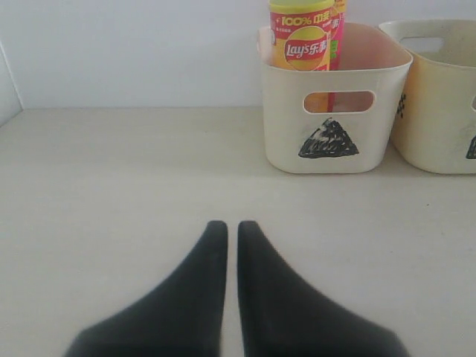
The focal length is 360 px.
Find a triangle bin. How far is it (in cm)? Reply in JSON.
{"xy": [283, 118], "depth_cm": 44.1}
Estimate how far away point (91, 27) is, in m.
0.628
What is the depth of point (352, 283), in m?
0.334
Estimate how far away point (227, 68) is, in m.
0.655
